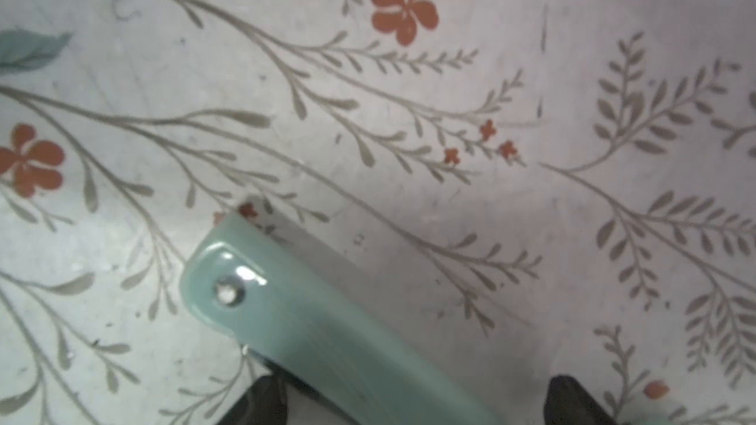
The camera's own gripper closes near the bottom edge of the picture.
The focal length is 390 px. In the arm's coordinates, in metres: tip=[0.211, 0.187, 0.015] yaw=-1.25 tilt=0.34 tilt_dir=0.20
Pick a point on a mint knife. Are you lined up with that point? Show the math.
Mint knife: at (345, 369)
Spot straight below the gripper: (417, 400)
Offset right in the image ≈ -0.016 m
Offset up in the image ≈ 0.011 m
Image right, in the arm's axes = (cos(yaw), sin(yaw)) = (cos(-1.25), sin(-1.25)) = (0.315, -0.949)
Image up, in the arm's axes = (-sin(yaw), cos(yaw)) = (0.949, 0.315)
Move = offset right * image right + offset up * image up = -0.016 * (0.315, -0.949) + 0.011 * (0.949, 0.315) = (0.005, 0.019) m
Target = tip + move = (0.211, 0.187) + (0.005, 0.019) = (0.216, 0.206) m
Length of the move = sqrt(0.005^2 + 0.019^2) = 0.01965 m
Lined up (within 0.02 m)? 0.01965 < 0.02, so yes
